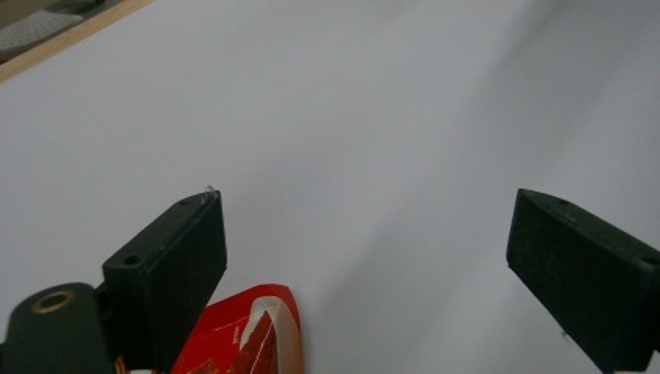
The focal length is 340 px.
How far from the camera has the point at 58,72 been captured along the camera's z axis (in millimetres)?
298

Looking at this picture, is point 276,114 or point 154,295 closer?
point 154,295

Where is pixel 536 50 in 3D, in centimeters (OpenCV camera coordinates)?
(14.4, -9.5, 23.4)

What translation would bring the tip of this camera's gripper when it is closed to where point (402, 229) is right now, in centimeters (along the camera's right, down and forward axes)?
(2.7, 1.4, 6.0)

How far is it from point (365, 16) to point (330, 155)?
0.489 ft

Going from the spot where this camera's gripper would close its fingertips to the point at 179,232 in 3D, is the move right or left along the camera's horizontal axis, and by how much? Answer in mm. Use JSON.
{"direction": "left", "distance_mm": 43}

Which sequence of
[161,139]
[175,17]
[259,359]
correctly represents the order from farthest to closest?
[175,17] → [161,139] → [259,359]

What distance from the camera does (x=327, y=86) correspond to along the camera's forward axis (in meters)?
0.24

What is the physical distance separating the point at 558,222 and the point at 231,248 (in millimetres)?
149

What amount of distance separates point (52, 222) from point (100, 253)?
4.8cm

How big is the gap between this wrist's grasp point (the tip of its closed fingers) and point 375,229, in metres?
0.07

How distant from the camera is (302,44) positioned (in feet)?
0.90

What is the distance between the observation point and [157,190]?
208 millimetres

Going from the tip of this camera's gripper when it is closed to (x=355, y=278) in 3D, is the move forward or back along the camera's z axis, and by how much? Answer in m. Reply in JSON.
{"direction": "forward", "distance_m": 0.049}

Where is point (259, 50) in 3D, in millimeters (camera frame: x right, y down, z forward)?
(-58, -112, 276)

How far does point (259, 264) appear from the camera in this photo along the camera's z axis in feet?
0.57

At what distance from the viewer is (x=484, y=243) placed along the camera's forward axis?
163 millimetres

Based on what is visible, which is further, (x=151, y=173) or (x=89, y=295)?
(x=151, y=173)

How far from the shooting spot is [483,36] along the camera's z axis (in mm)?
249

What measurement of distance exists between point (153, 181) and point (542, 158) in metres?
0.23

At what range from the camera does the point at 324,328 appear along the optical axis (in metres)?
0.15

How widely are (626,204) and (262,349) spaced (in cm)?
18.3

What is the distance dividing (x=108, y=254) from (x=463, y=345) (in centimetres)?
18.8

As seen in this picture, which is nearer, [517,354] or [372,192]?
[517,354]

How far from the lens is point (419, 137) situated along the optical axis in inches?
8.05

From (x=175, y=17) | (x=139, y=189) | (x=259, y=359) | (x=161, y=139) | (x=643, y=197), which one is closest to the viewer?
(x=259, y=359)

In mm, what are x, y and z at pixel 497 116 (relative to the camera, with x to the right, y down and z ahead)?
(102, -44, 206)
